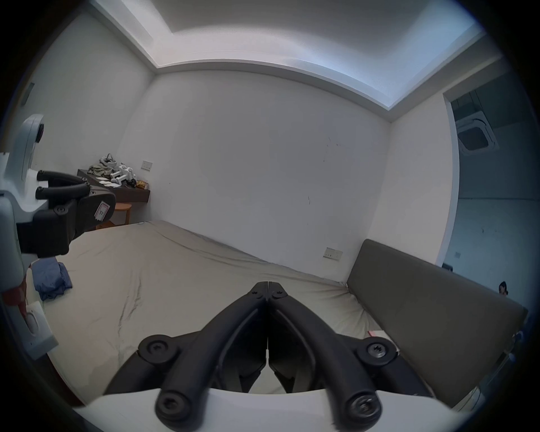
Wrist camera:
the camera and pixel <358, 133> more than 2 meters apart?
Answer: Nope.
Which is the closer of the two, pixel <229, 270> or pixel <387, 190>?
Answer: pixel <229, 270>
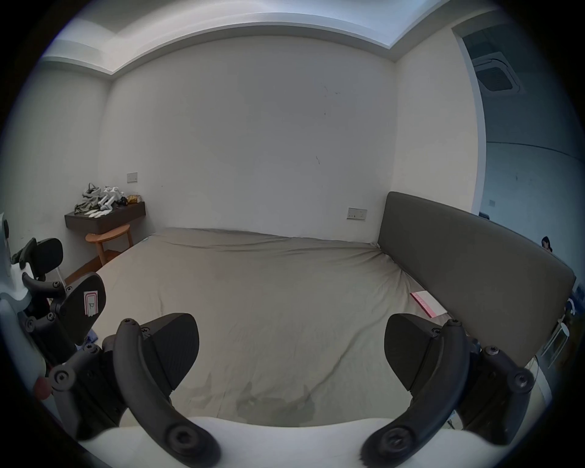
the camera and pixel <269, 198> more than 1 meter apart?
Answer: Yep.
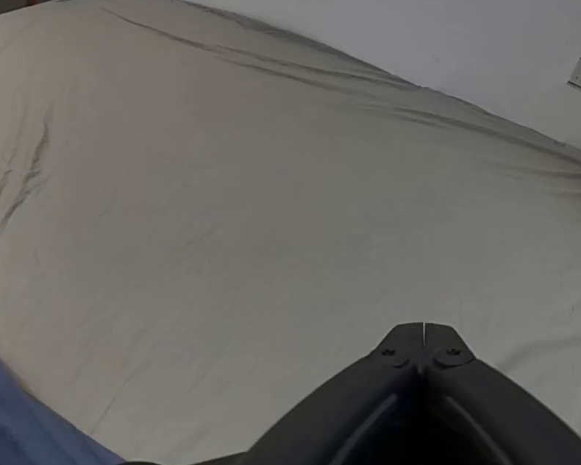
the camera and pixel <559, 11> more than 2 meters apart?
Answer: Nope.
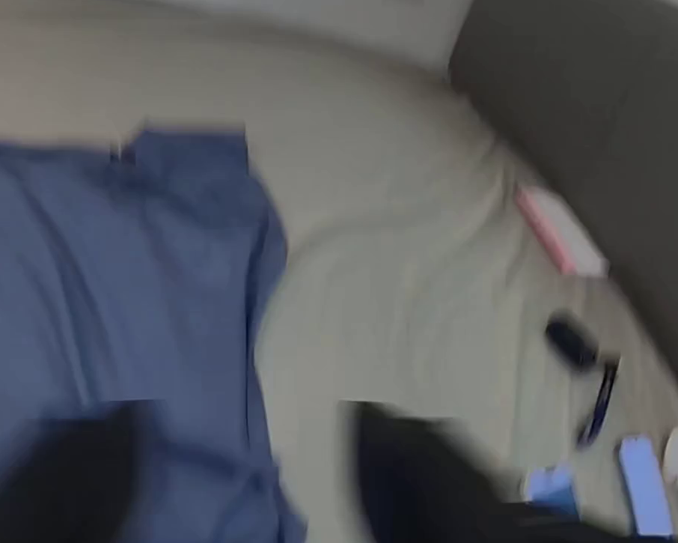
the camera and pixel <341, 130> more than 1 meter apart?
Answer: Nope.
